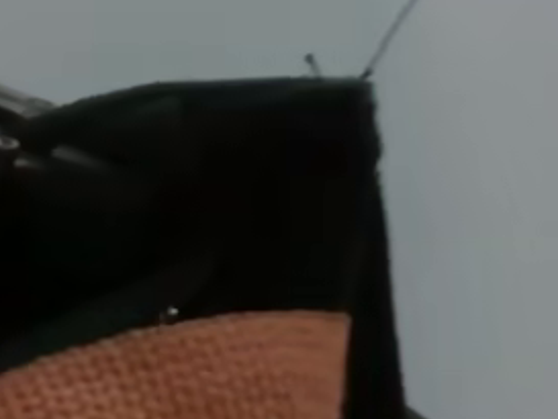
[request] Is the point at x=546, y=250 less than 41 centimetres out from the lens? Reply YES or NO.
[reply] NO
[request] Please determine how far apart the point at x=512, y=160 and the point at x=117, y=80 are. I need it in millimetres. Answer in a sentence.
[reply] Measured in 3D, the distance from the point at x=512, y=160 to the point at x=117, y=80 is 266 millimetres.
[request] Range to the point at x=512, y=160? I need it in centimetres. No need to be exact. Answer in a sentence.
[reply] Looking through the camera, the point at x=512, y=160 is about 66 centimetres away.
